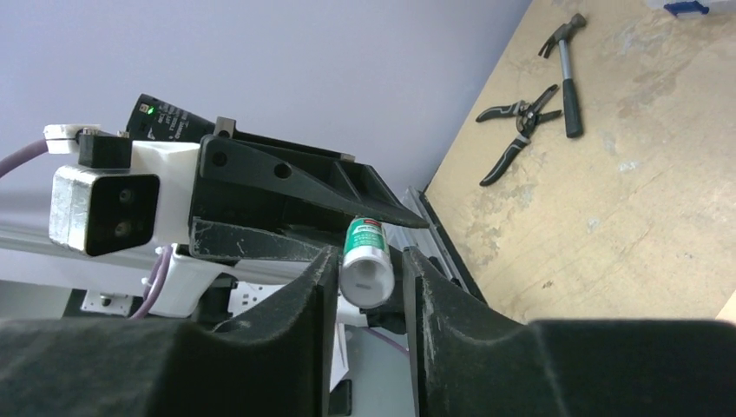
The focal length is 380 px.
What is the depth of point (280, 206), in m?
0.218
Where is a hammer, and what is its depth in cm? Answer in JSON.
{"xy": [561, 38], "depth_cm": 49.8}
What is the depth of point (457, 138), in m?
0.698
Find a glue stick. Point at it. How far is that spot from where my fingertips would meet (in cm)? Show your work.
Where the fingertips would meet: pixel (370, 280), depth ≈ 14.8 cm
Glue stick: pixel (366, 274), depth ≈ 14.0 cm
Ahead = object depth − fingertip depth = 14.0 − 14.8 = -0.8 cm
Right of the fingertips ≈ -0.1 cm
Down from the fingertips ≈ -0.4 cm
Total distance = √(ahead² + right² + down²) = √((-0.8)² + (-0.1)² + (-0.4)²) = 0.9 cm
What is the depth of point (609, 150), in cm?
41.4
